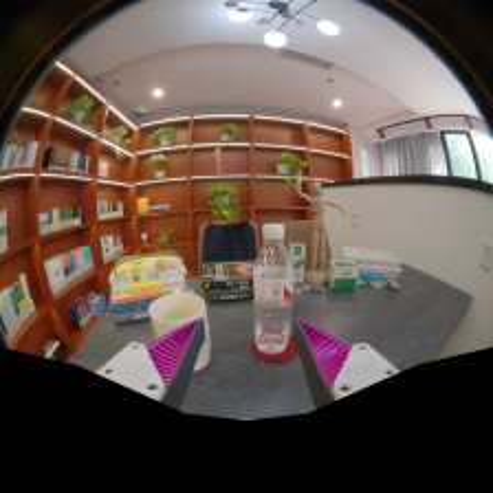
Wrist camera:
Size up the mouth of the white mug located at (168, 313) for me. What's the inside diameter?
8 centimetres
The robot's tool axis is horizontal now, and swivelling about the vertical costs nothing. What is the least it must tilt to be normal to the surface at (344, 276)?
1 degree
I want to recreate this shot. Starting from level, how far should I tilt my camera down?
13 degrees
